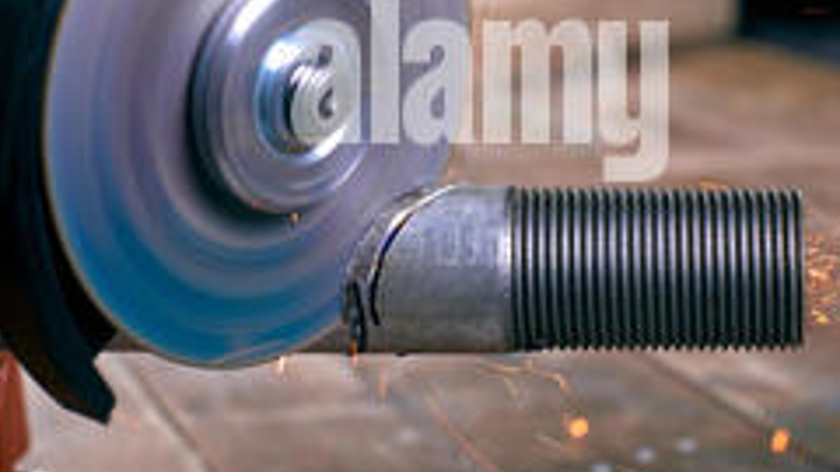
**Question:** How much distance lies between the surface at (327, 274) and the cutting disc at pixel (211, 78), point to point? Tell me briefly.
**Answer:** About 64 millimeters.

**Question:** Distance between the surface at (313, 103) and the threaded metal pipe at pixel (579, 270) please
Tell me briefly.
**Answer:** roughly 86 millimeters

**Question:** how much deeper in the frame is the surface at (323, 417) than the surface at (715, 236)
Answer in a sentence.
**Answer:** The surface at (323, 417) is farther by 189 millimeters.

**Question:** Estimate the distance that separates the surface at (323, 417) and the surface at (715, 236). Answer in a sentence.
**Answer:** It's about 223 millimeters.

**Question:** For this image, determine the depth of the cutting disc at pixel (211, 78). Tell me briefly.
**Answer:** 557 millimeters, roughly.

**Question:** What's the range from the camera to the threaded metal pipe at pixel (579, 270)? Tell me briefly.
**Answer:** 616 millimeters, roughly.

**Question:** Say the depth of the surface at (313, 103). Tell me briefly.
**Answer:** Estimated at 564 millimeters.

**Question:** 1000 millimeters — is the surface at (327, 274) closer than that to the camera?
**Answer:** Yes.

